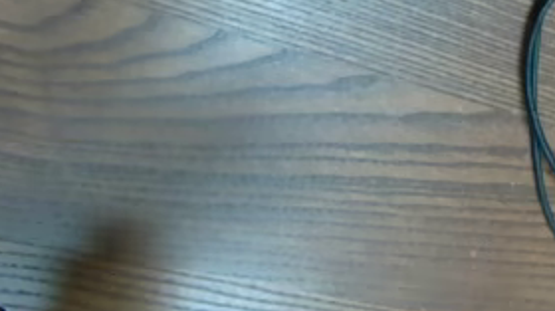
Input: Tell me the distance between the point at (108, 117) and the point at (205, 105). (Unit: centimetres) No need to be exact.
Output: 5 centimetres.
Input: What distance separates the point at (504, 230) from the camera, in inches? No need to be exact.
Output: 14 inches.
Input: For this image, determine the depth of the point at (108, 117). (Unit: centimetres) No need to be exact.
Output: 31 centimetres.
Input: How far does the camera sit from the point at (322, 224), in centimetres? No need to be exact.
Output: 34 centimetres.
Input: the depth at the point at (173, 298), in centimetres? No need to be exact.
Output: 34 centimetres.
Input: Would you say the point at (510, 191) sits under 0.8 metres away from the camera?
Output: Yes.
